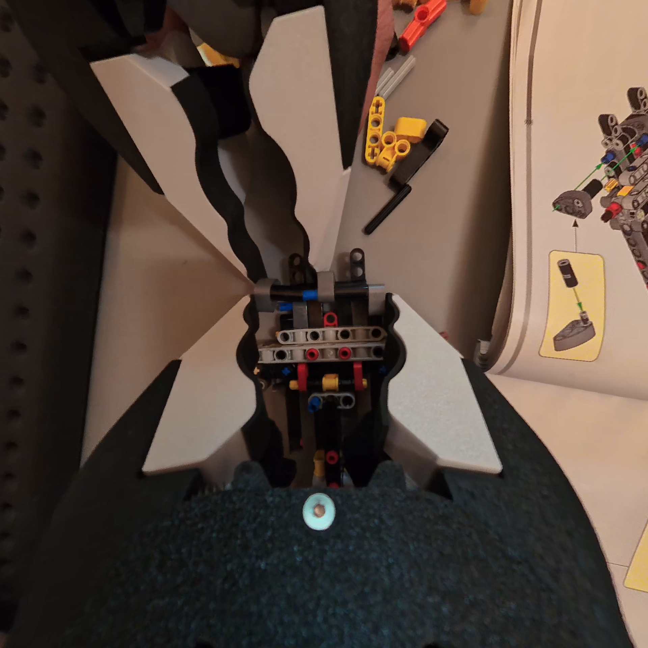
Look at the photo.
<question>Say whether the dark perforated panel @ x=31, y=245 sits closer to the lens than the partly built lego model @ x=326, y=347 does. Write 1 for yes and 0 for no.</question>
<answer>0</answer>
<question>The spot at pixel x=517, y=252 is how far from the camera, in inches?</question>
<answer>5in</answer>
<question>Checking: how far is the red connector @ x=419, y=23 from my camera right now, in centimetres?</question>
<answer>13cm</answer>
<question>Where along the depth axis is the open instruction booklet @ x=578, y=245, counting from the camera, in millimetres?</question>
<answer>119mm</answer>
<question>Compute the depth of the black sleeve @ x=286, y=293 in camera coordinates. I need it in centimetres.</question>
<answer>13cm</answer>
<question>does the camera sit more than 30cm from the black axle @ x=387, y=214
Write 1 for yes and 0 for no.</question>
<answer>0</answer>
